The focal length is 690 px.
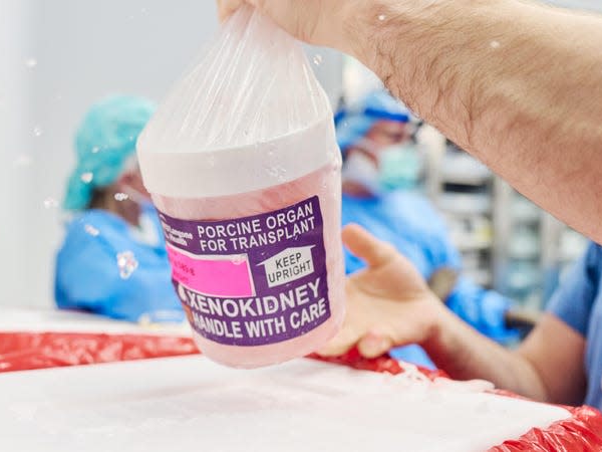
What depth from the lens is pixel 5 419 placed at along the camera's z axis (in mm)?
591

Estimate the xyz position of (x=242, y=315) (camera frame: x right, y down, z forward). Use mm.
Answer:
(-51, 79, 606)

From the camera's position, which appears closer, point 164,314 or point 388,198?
point 164,314

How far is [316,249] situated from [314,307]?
0.05 meters

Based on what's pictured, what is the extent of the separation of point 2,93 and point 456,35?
217cm

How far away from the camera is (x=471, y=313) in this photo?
2.39 meters

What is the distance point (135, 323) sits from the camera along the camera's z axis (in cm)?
161

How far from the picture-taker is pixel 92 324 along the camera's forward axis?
137 cm

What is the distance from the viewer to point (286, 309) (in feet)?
2.00

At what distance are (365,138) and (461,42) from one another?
205 centimetres

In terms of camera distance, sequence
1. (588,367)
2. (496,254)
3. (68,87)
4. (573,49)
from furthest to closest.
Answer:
1. (496,254)
2. (68,87)
3. (588,367)
4. (573,49)

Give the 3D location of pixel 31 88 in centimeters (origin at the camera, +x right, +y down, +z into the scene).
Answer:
(-117, -59, 299)

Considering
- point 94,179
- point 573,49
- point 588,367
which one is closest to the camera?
point 573,49

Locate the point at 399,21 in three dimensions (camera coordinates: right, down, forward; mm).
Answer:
(76, -157, 534)

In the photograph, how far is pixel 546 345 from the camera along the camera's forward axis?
1.20 meters

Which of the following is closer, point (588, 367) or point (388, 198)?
point (588, 367)

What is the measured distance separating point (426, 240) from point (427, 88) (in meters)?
2.06

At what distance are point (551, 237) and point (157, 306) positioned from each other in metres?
3.97

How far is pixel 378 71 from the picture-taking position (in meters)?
0.57

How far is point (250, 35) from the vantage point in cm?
66

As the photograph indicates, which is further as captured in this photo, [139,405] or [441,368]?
[441,368]

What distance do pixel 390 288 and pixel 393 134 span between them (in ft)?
5.17

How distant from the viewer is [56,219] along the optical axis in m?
3.21
